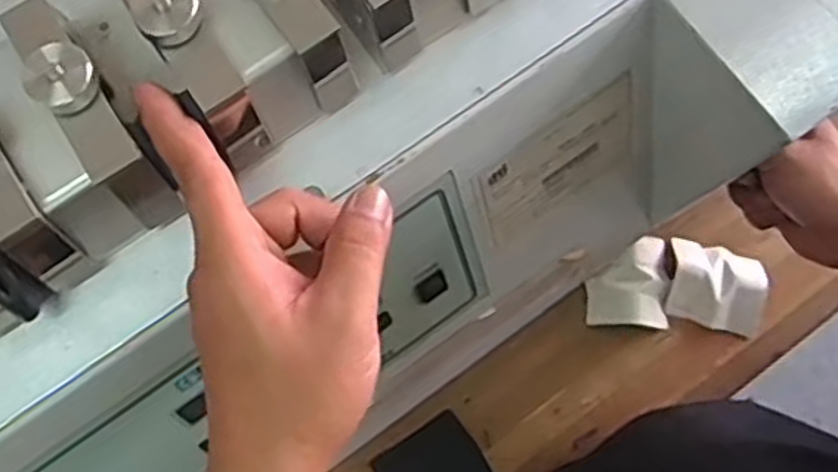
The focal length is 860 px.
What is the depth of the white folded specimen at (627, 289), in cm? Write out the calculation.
Endpoints: (644, 236), (644, 329)
Actual size ≈ 6.4 cm
Size in the image = 329 - 236 = 93 px
Distance = focal length * actual size / size in the image = 860 * 6.4 / 93 = 59.2 cm
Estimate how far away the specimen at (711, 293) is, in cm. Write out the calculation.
Endpoints: (672, 279), (767, 300)
Actual size ≈ 6.7 cm
Size in the image = sqrt((767 - 672)^2 + (300 - 279)^2) = 97 px
Distance = focal length * actual size / size in the image = 860 * 6.7 / 97 = 59.4 cm
